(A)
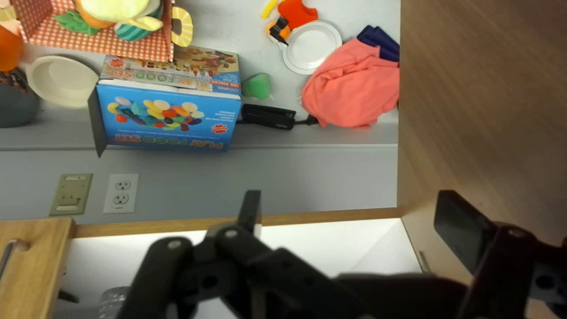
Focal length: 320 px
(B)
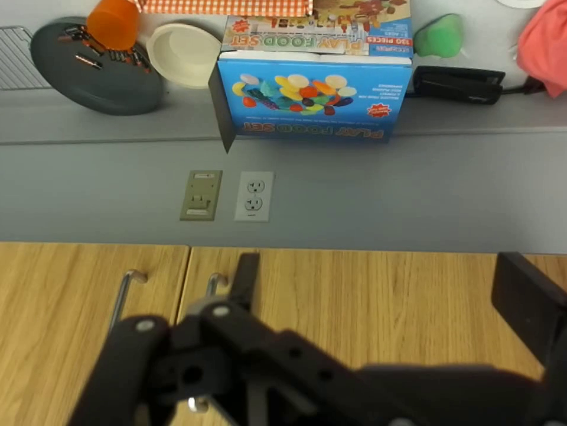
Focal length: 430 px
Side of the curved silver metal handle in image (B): left.
